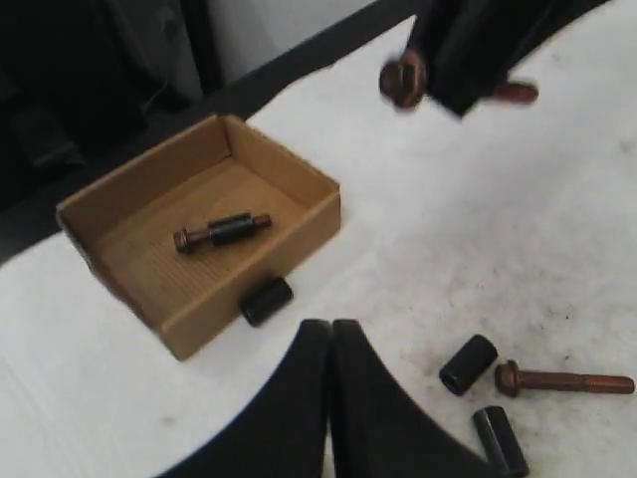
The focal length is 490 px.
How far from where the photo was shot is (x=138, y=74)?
1910 millimetres

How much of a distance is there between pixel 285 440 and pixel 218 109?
0.487m

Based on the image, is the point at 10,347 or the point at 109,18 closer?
the point at 10,347

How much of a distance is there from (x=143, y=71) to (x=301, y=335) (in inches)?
77.61

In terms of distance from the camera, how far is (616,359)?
29.5cm

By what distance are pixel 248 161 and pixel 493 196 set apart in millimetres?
210

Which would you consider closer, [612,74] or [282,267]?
[282,267]

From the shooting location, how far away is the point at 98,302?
1.192ft

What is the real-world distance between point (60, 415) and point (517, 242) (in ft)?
1.076

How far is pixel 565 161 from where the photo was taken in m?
0.414

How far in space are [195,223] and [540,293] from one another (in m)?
0.265

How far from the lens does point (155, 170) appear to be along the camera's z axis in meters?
0.418

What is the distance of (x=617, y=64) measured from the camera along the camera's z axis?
0.503 m

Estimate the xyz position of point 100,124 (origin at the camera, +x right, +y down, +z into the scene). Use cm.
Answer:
(-37.1, -15.7, 83.9)

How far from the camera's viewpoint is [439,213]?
38.9 cm

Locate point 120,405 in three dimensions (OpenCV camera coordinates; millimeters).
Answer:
(-123, 117, 309)

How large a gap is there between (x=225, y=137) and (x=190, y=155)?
3.7 cm

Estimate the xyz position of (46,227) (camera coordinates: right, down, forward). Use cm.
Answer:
(-23.3, 0.8, 42.3)

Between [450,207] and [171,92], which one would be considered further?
[171,92]

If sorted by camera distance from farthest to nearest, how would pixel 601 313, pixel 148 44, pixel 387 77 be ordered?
1. pixel 148 44
2. pixel 601 313
3. pixel 387 77

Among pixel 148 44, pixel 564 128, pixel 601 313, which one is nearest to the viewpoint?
pixel 601 313

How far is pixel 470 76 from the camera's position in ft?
0.567

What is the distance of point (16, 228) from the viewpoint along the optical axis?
0.426 m
